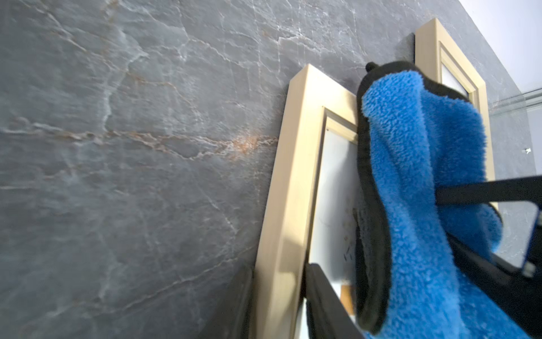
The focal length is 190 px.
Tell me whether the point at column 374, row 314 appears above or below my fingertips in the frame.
below

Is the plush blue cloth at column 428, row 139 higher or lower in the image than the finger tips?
higher

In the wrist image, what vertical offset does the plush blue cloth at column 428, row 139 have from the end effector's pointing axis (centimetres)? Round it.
5 centimetres up

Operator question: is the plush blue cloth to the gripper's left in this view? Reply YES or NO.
NO

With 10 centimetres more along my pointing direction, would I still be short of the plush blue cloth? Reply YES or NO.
NO

